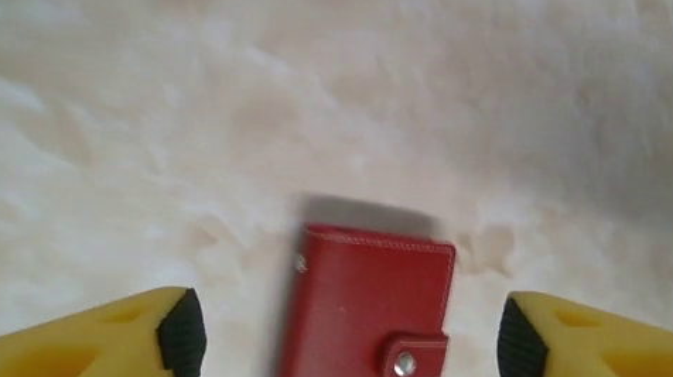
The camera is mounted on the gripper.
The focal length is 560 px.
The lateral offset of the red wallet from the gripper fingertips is 0.6 centimetres right.
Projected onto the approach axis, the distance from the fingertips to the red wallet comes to 9.2 centimetres.
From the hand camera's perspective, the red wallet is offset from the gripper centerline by 12.1 centimetres down.
